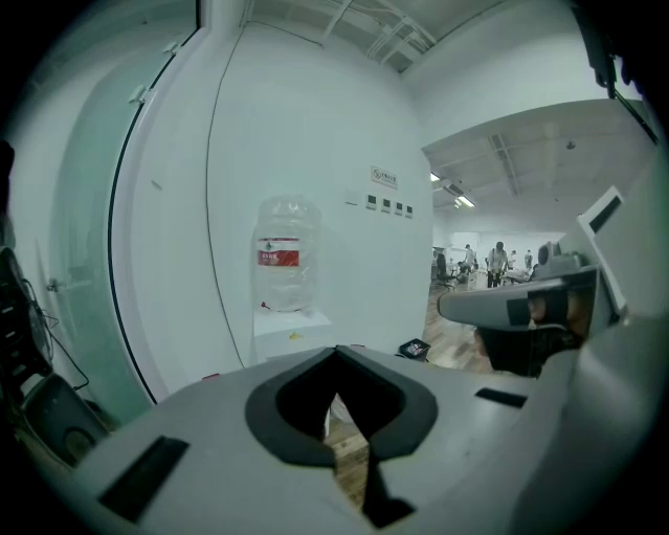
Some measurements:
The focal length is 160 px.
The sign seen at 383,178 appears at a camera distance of 1.023 m.
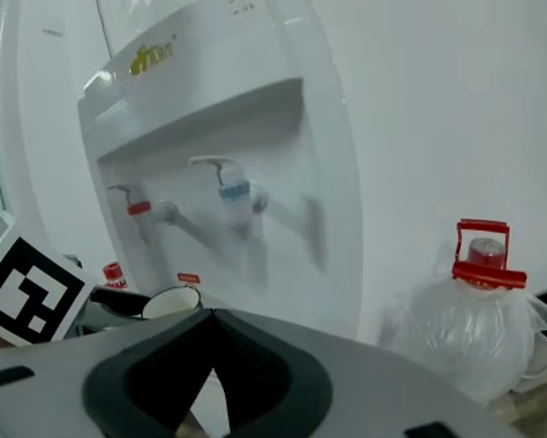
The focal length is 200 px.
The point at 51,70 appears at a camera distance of 0.322 m.
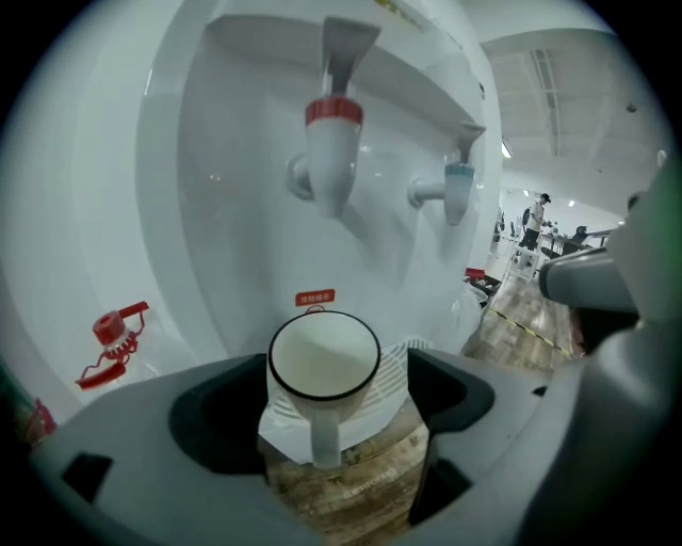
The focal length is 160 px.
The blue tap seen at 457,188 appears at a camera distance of 0.098 m.
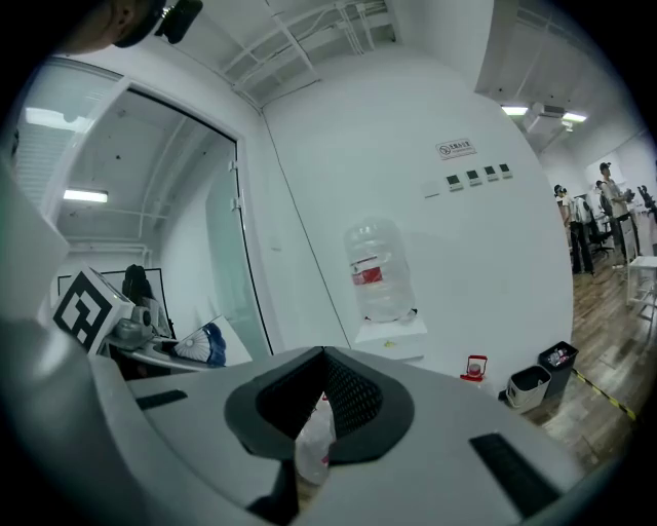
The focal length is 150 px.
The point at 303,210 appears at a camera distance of 1.003 m.
